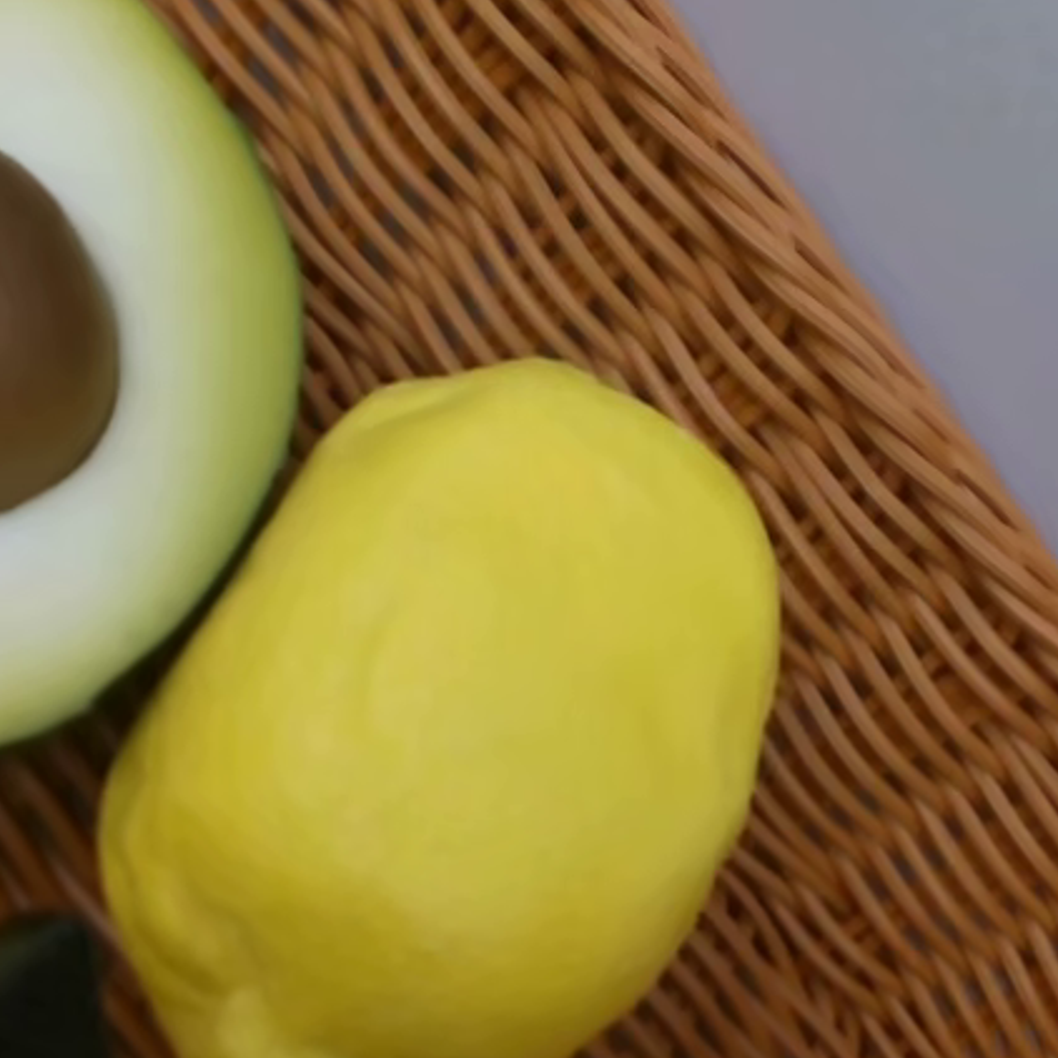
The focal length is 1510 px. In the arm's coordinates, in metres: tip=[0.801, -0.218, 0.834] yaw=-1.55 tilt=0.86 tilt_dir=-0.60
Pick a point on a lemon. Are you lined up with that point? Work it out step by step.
Lemon: pixel (447, 743)
Where the gripper would land if it went straight down: (564, 990)
Offset right in the image ≈ -0.013 m
Offset up in the image ≈ 0.021 m
Image right, in the arm's axes = (cos(yaw), sin(yaw)) = (cos(-1.55), sin(-1.55)) = (0.021, -1.000)
Image up, in the arm's axes = (-sin(yaw), cos(yaw)) = (1.000, 0.021)
Move = offset right × image right + offset up × image up = -0.013 × (0.021, -1.000) + 0.021 × (1.000, 0.021) = (0.021, 0.013) m
Target = tip + move = (0.801, -0.218) + (0.021, 0.013) = (0.822, -0.205) m
Distance to move = √(0.021² + 0.013²) = 0.025 m
Lined up (within 0.02 m)? 0.025 ≥ 0.02, so no
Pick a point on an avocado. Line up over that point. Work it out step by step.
Avocado: pixel (8, 364)
Where the gripper would land if it went straight down: (564, 990)
Offset right in the image ≈ -0.049 m
Offset up in the image ≈ 0.054 m
Image right, in the arm's axes = (cos(yaw), sin(yaw)) = (cos(-1.55), sin(-1.55)) = (0.021, -1.000)
Image up, in the arm's axes = (-sin(yaw), cos(yaw)) = (1.000, 0.021)
Move = offset right × image right + offset up × image up = -0.049 × (0.021, -1.000) + 0.054 × (1.000, 0.021) = (0.053, 0.050) m
Target = tip + move = (0.801, -0.218) + (0.053, 0.050) = (0.854, -0.168) m
Distance to move = √(0.053² + 0.050²) = 0.073 m
Lined up before the move (within 0.02 m)? 0.073 ≥ 0.02, so no
